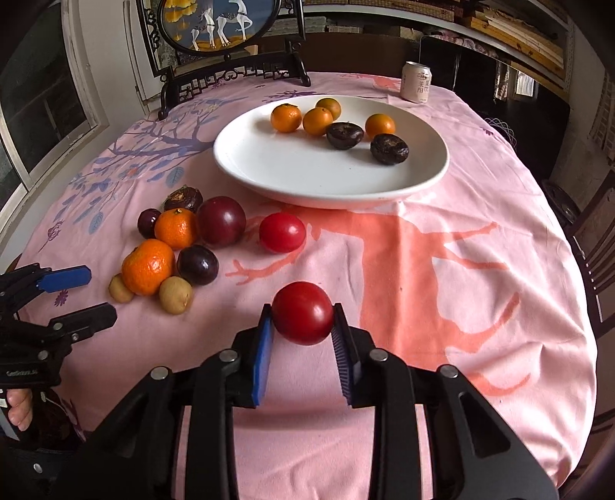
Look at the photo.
Question: How wide is the small red tomato seen at (303,317), for grasping purposes? Use a full sentence.
Answer: Side to side, the width of the small red tomato seen at (303,317) is about 2.9 cm.

Question: depth from camera for the cloth seen at (461,245)
Use a full sentence.
Answer: The cloth seen at (461,245) lies at roughly 16.3 cm from the camera.

Question: From this vantage point, how far off is the plate seen at (292,169)? Use a full sentence.
Answer: The estimated depth of the plate seen at (292,169) from the camera is 22.7 cm.

